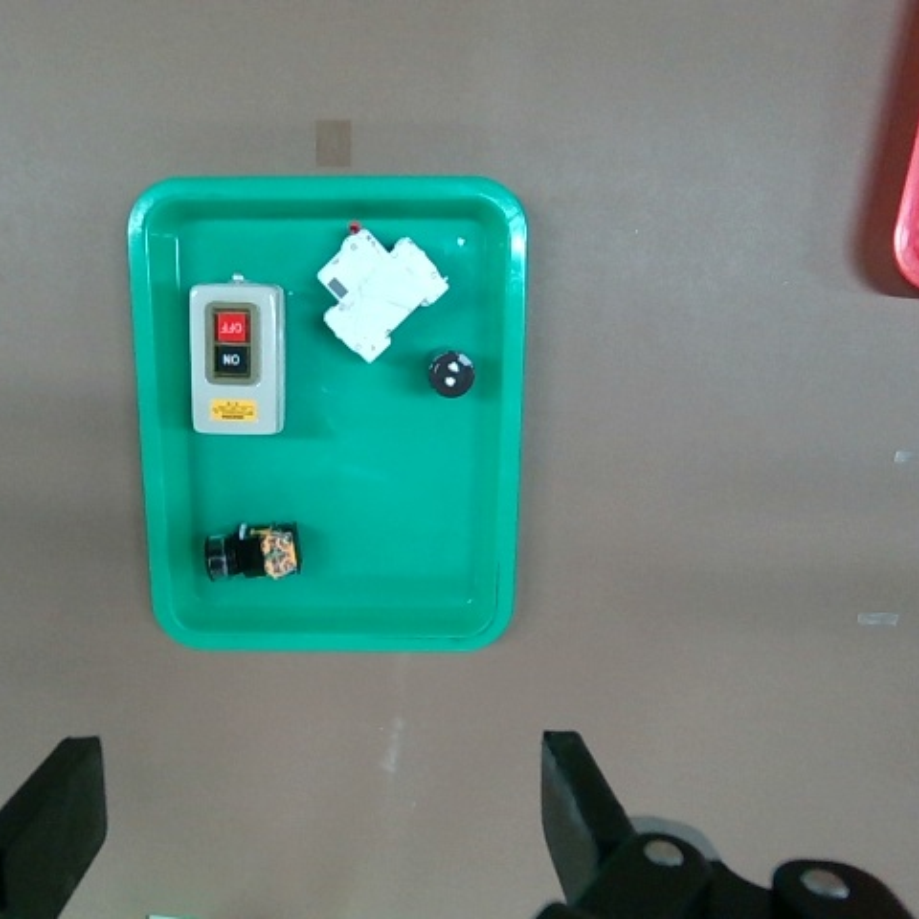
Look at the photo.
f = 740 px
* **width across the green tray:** 260 mm
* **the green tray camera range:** 507 mm
